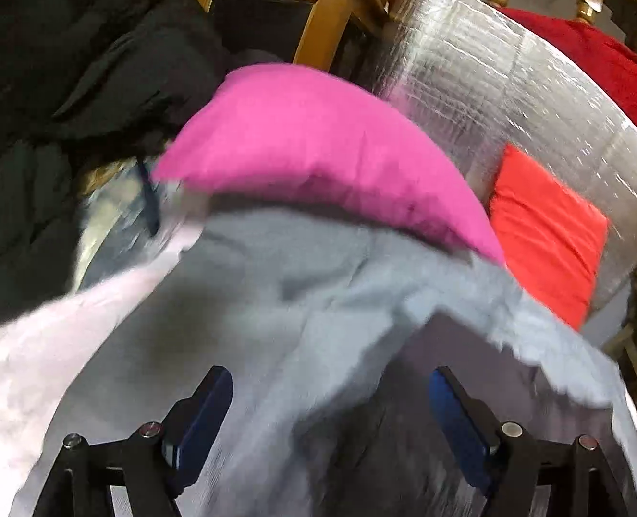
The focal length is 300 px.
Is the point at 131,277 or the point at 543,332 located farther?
the point at 543,332

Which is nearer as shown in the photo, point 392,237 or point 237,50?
point 392,237

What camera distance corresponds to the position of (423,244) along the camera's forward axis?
0.365 m

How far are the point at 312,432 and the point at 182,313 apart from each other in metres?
0.173

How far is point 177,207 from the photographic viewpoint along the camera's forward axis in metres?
0.330

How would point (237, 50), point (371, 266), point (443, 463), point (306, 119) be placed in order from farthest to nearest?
point (237, 50)
point (371, 266)
point (306, 119)
point (443, 463)

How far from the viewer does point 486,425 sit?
0.209ft

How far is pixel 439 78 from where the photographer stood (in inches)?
22.63

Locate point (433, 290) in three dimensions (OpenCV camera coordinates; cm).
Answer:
(14.7, 3.9, 35.8)

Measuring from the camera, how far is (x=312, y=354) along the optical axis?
27.4 cm

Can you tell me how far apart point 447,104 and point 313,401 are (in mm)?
705

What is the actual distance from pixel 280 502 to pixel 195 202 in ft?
1.096

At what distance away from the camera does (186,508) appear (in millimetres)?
137

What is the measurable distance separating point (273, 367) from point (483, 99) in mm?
726

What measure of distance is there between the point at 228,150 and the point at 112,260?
0.583 ft

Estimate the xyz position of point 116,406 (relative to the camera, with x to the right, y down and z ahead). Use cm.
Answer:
(-17.1, 11.7, 18.0)

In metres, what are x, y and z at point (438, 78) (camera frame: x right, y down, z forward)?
(0.279, -0.444, 0.577)

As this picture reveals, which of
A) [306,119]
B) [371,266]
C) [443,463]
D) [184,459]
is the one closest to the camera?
[184,459]

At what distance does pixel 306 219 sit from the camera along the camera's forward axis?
35.0 centimetres

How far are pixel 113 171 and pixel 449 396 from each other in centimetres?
38.5

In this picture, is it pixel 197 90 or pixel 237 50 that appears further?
pixel 237 50

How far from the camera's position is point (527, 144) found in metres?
0.569

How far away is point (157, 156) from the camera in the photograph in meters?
0.307
